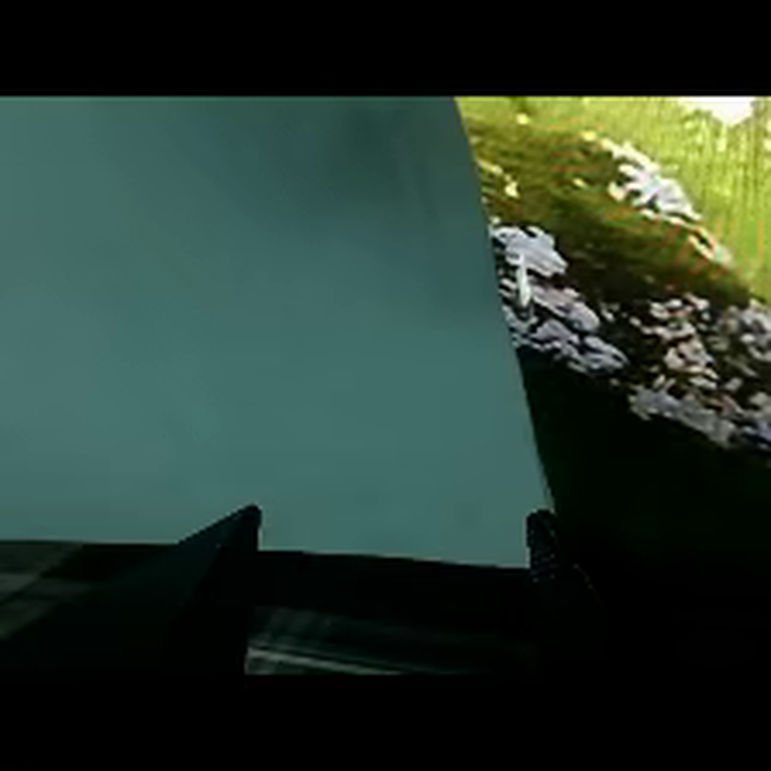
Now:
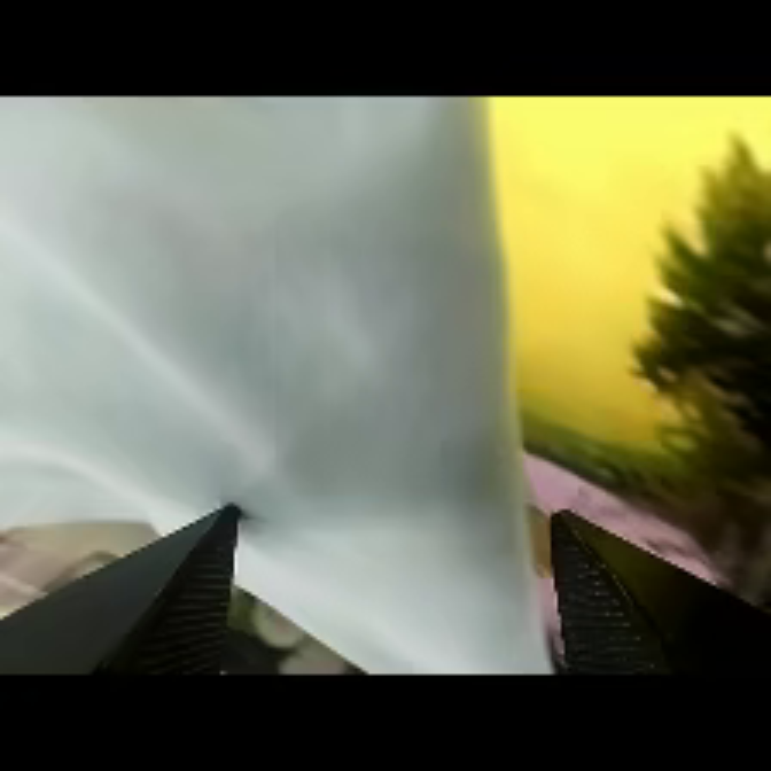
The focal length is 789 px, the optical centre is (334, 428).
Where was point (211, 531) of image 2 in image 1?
on the gripper
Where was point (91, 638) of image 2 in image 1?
on the gripper
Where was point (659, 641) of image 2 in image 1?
on the gripper
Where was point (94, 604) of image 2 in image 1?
on the gripper
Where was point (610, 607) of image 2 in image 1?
on the gripper
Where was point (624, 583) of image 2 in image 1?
on the gripper
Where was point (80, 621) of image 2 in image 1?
on the gripper
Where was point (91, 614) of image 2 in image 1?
on the gripper
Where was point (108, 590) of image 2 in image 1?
on the gripper
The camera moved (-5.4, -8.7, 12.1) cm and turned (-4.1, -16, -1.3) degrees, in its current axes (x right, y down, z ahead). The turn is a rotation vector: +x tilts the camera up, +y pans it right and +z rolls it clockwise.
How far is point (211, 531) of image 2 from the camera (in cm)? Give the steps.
In image 1: it moves with the camera, so can't triangulate
Estimated depth ≈ 16.8 cm
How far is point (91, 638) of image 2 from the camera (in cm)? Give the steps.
In image 1: it moves with the camera, so can't triangulate
Estimated depth ≈ 11.6 cm
